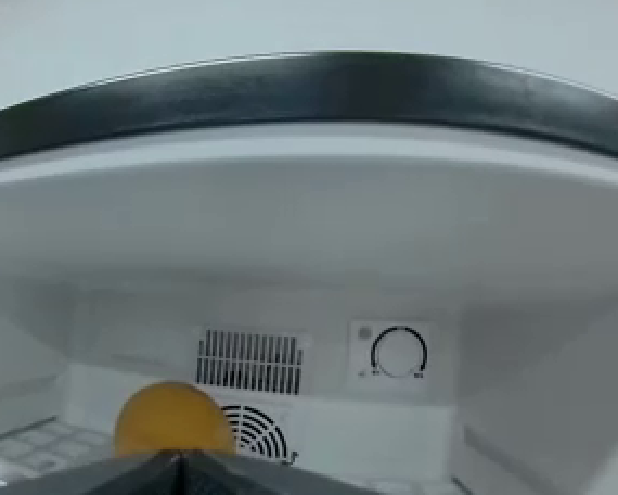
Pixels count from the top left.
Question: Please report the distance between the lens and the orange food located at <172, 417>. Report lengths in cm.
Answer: 13 cm.

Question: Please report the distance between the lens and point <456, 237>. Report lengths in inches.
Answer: 5 in.

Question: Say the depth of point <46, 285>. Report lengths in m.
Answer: 0.22 m.

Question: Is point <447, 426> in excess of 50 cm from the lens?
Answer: No.

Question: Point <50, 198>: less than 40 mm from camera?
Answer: No.

